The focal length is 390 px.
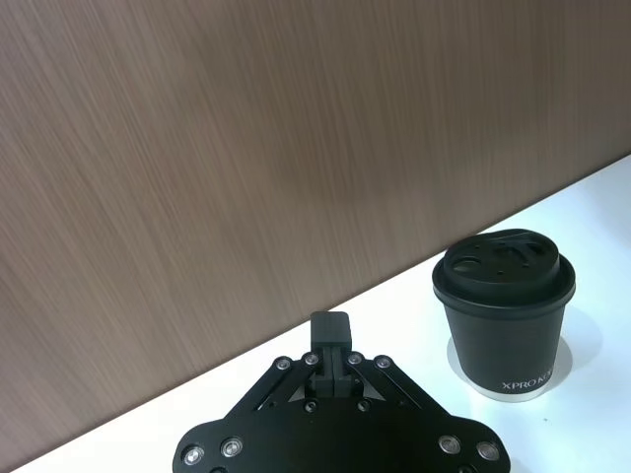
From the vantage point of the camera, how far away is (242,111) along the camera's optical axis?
341 mm

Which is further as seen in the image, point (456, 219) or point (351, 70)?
point (456, 219)

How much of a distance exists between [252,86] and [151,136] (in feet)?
0.317

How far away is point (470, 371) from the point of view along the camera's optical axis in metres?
0.281

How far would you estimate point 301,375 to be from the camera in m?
0.146

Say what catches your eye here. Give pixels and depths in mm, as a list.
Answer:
- black lidded cup (504, 309): 230 mm

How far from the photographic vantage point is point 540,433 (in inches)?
10.03

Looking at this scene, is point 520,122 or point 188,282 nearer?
point 188,282

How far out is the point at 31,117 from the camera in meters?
0.279

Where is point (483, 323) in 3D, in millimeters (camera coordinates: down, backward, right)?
(53, -242, 106)

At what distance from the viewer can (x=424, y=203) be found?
1.505ft

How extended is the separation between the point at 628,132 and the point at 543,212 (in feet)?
0.765

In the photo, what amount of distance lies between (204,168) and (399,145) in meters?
0.209

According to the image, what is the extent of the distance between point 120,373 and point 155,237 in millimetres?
136

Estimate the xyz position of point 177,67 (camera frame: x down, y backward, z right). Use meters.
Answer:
(-0.138, -0.310, -0.110)

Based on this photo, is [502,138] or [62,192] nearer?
[62,192]

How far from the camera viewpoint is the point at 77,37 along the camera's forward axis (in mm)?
277

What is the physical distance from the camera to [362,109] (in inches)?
15.33
